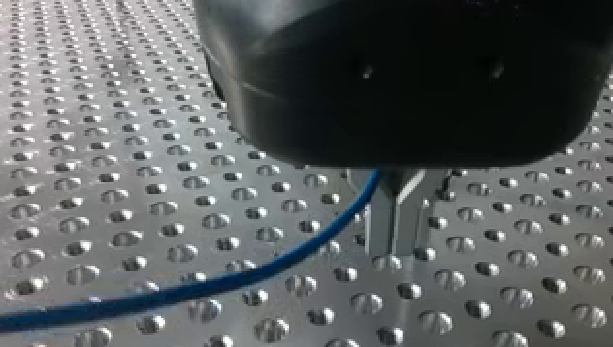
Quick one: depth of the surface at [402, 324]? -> About 15.6 centimeters.
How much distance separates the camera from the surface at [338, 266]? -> About 17.8 centimeters.
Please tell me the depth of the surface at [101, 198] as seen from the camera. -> About 21.3 centimeters.
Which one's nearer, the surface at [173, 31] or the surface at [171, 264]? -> The surface at [171, 264].
